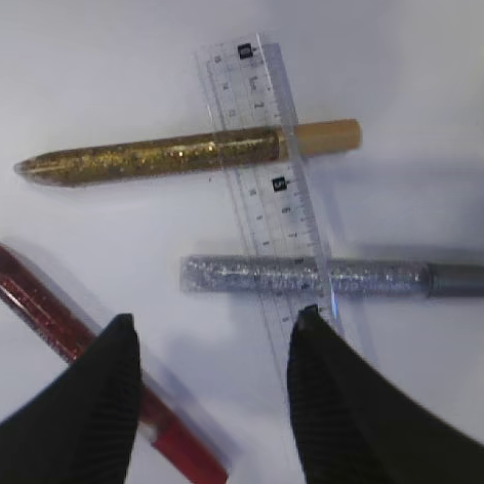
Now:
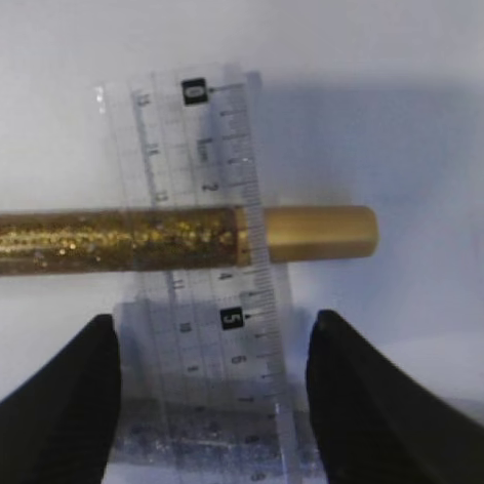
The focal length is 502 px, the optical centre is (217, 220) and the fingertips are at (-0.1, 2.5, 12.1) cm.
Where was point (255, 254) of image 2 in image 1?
[292, 155]
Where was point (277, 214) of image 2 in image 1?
[302, 129]
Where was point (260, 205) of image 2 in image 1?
[291, 124]
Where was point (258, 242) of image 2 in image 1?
[292, 147]
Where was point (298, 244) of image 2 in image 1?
[317, 147]
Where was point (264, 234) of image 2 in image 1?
[295, 142]
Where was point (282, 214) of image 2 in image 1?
[305, 129]
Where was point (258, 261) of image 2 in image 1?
[294, 159]
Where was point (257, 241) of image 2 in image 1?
[292, 147]
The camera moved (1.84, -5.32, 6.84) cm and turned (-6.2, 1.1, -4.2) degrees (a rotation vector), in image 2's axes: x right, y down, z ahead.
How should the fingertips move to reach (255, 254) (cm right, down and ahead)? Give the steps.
Match in image 1: (292, 155)
Lens distortion: small
Without the rotation = (292, 155) rotated by (6.2, -1.1, 4.2) degrees = (290, 105)
Parallax in y = 105 - 254 = -149 px
Pixels from centre = 105 - 220 = -115 px
Depth = (focal length · move down - pixels from centre · move ahead) / parallax = (502 · (-5.32) - (-115) · 6.84) / (-149) = (-2670.64 - (-786.6)) / (-149) = -1884.04 / (-149) = 12.6 cm
Right of the camera = (x - centre x) · depth / focal length = (255 - 217) · 12.6 / 502 = 1.0 cm
Down from the camera = (y - centre y) · depth / focal length = (254 - 220) · 12.6 / 502 = 0.9 cm
Offset = (right, down, depth) - fingertips = (1.0, 0.9, 12.6) - (-0.1, 2.5, 12.1) = (1.1, -1.6, 0.5) cm
Between the fingers? maybe
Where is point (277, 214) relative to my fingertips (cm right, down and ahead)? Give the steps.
Match in image 1: (302, 129)
Lens distortion: small
Without the rotation = (302, 129) rotated by (6.2, -1.1, 4.2) degrees = (303, 78)
Parallax in y = 78 - 214 = -136 px
Pixels from centre = 78 - 220 = -142 px
Depth = (focal length · move down - pixels from centre · move ahead) / parallax = (502 · (-5.32) - (-142) · 6.84) / (-136) = (-2670.64 - (-971.28)) / (-136) = -1699.36 / (-136) = 12.5 cm
Right of the camera = (x - centre x) · depth / focal length = (277 - 217) · 12.5 / 502 = 1.5 cm
Down from the camera = (y - centre y) · depth / focal length = (214 - 220) · 12.5 / 502 = -0.1 cm
Offset = (right, down, depth) - fingertips = (1.5, -0.1, 12.5) - (-0.1, 2.5, 12.1) = (1.6, -2.6, 0.4) cm
Between the fingers? no
